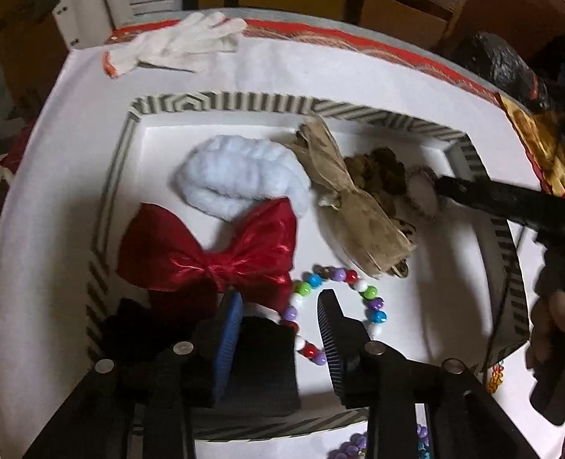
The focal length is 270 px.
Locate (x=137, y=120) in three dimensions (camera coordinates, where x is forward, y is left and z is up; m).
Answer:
(0.178, 0.115, 0.086)

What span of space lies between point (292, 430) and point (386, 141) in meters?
0.249

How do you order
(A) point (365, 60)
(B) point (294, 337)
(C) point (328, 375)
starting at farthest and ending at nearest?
(A) point (365, 60)
(C) point (328, 375)
(B) point (294, 337)

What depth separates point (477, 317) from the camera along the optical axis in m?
0.187

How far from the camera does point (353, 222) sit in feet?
0.553

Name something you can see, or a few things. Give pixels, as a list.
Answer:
- beaded bracelet (376, 304)

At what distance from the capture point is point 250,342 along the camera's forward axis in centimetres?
12.4

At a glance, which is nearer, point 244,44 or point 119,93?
point 119,93

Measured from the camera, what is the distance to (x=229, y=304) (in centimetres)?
10.5

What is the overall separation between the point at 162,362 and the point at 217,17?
1.315ft

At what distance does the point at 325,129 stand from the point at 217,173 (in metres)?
0.086

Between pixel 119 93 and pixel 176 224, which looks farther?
pixel 119 93

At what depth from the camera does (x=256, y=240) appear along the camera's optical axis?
5.89 inches

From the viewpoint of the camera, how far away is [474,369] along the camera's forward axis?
16.5 cm

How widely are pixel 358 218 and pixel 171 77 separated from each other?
237mm

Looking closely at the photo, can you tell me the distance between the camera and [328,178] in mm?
177

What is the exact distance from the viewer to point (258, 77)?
0.253 metres

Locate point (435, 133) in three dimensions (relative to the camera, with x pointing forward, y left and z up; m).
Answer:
(0.233, -0.158, 0.099)
